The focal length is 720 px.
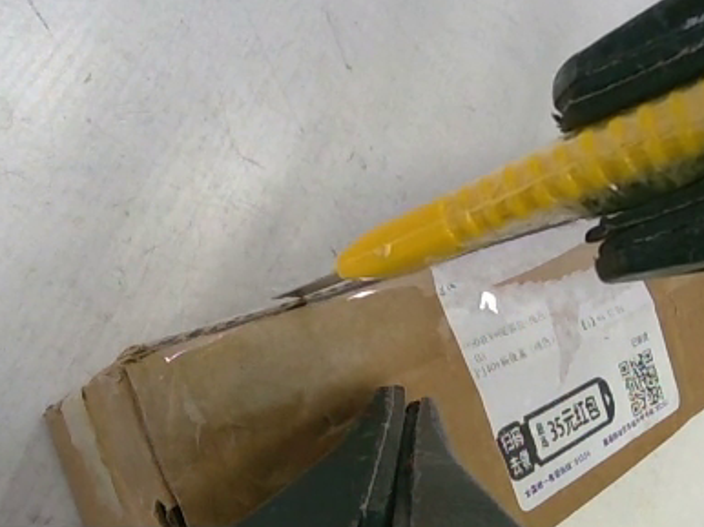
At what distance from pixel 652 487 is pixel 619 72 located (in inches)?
10.22

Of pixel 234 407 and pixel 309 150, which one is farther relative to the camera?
pixel 309 150

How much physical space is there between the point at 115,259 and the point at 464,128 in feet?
0.492

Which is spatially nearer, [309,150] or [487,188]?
[487,188]

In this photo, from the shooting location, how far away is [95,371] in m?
0.192

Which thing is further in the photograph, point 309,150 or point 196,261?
point 309,150

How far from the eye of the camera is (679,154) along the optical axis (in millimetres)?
94

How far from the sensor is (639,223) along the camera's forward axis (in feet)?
0.333

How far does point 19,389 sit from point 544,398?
129mm

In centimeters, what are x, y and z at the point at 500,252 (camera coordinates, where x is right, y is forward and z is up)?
(3.7, 17.9, 0.3)

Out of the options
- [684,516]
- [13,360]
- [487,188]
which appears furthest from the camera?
[684,516]

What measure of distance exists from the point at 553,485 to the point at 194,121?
149mm

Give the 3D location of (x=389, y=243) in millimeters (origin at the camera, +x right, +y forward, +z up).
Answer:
(7, 130, 3)

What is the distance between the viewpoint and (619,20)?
377mm

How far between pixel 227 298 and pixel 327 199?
51mm

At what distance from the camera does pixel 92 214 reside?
0.203 metres

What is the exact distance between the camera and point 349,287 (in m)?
0.155

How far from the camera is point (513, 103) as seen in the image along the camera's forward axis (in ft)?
1.026

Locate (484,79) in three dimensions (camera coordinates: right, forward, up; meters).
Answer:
(0.056, 0.305, 0.077)

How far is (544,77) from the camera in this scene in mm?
329

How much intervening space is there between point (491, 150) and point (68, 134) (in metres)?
0.163

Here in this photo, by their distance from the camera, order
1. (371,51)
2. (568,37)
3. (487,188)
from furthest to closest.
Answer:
(568,37) > (371,51) > (487,188)

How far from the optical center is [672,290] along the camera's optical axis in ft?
0.698
